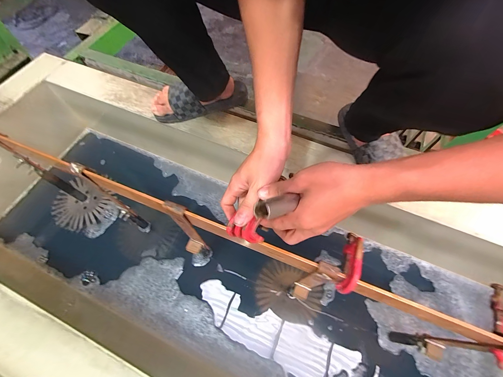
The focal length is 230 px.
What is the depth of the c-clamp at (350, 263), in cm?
37.5
